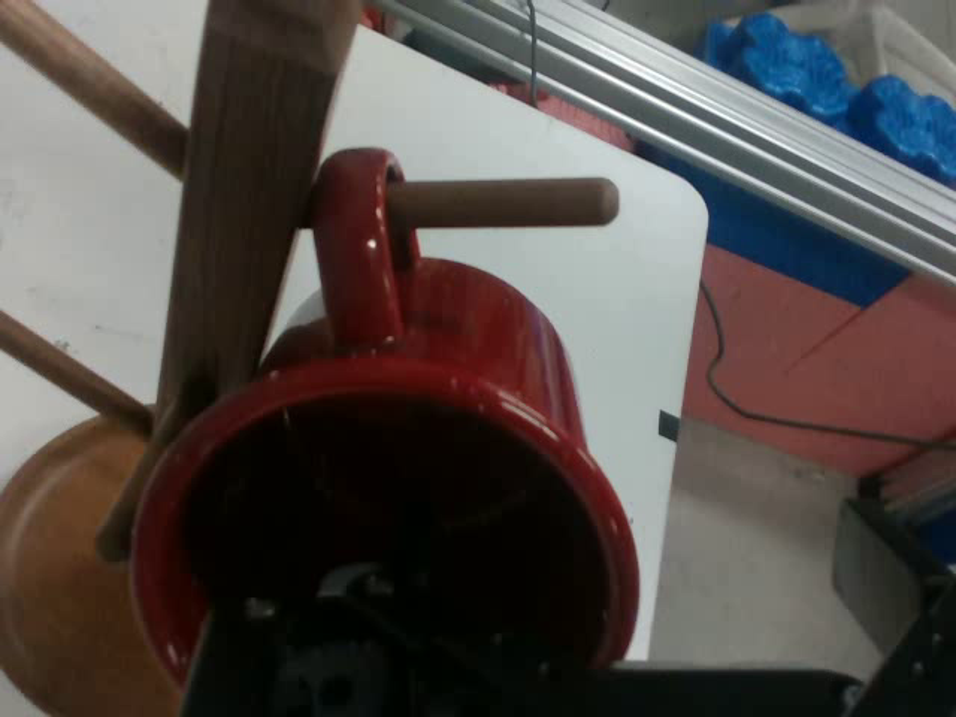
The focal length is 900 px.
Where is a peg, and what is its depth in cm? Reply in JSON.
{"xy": [508, 202], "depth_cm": 17.5}
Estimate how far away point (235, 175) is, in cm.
17.5
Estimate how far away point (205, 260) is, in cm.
19.5
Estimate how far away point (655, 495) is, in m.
0.516
